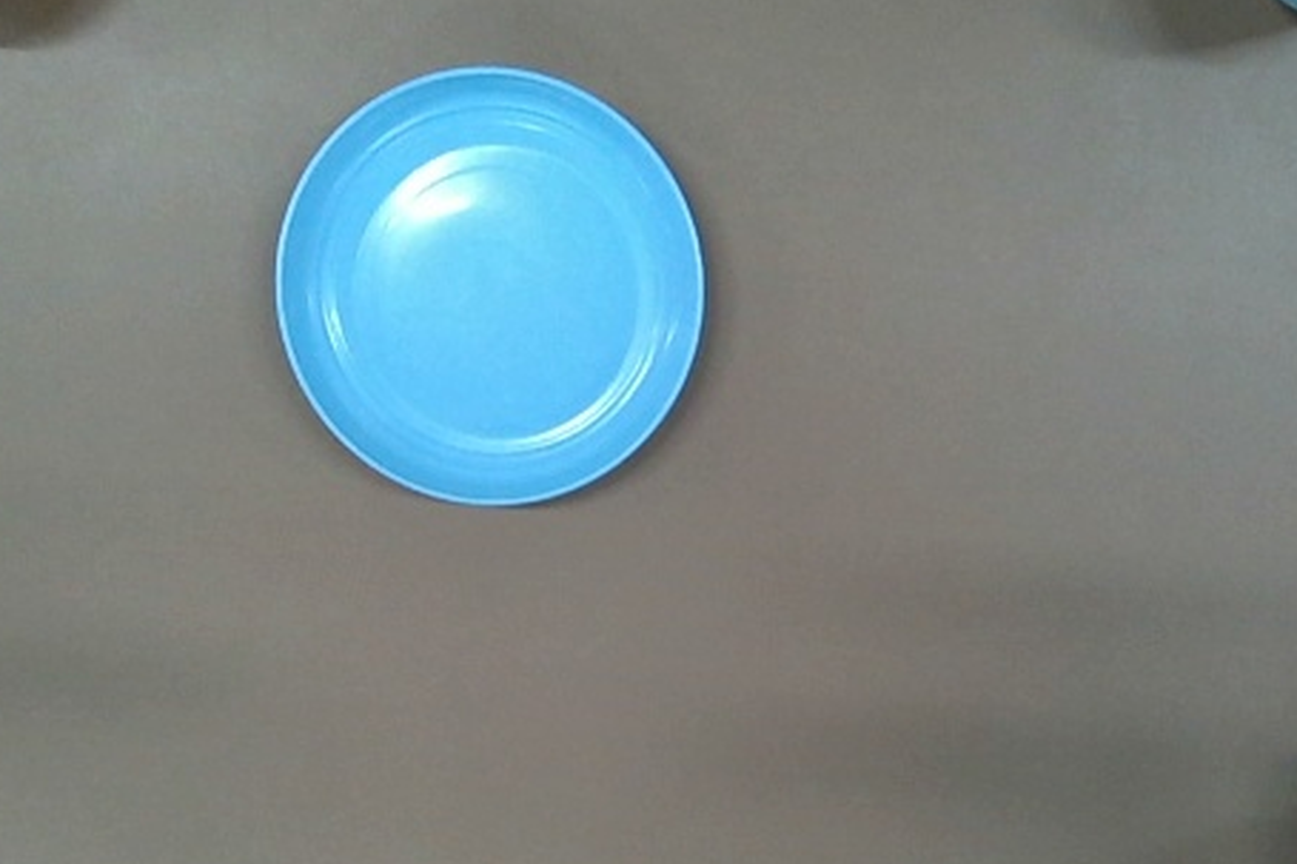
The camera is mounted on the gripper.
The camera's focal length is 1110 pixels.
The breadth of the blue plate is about 0.201 m.
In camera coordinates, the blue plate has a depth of 0.527 m.
